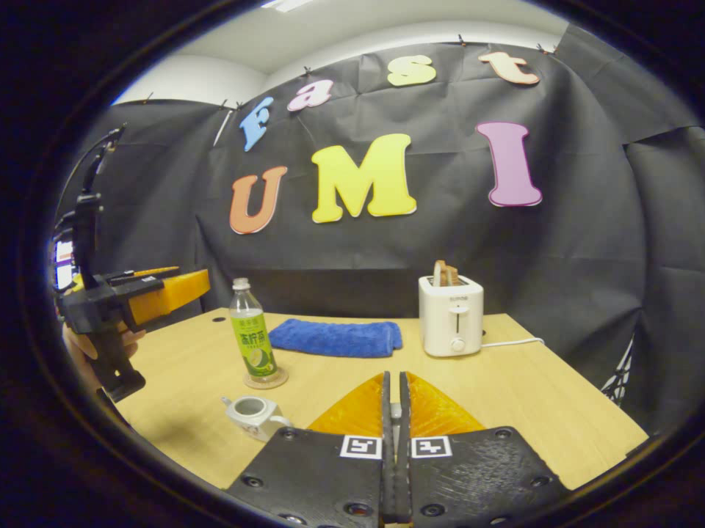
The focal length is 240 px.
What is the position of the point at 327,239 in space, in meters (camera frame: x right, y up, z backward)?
(-0.083, 0.095, -0.813)

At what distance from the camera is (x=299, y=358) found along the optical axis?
513 mm

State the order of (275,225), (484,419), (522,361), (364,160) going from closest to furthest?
(484,419), (522,361), (364,160), (275,225)

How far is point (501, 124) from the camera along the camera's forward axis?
51.1cm

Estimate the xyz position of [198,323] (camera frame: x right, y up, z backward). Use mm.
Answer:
(-650, -249, -825)

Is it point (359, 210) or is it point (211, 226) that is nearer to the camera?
point (359, 210)

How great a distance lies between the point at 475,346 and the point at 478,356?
2.6 centimetres

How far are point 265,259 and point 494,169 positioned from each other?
2.861 feet

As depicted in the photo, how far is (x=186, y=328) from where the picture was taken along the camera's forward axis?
75.7 centimetres

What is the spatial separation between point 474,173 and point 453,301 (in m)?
0.430

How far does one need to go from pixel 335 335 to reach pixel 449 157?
0.658 metres

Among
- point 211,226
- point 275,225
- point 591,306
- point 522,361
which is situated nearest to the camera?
point 522,361

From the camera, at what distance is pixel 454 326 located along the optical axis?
0.424 metres

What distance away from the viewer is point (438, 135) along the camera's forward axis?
2.020 ft

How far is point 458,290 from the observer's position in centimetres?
42.5

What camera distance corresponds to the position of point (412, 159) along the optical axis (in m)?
0.659

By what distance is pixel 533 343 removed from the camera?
405 millimetres

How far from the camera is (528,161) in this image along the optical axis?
0.492 metres

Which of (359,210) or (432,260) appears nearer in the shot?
(432,260)

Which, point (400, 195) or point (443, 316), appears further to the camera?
point (400, 195)

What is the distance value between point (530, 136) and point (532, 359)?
688 mm

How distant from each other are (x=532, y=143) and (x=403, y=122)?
1.345 ft

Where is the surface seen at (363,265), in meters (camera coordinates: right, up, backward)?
(0.036, -0.005, -0.757)
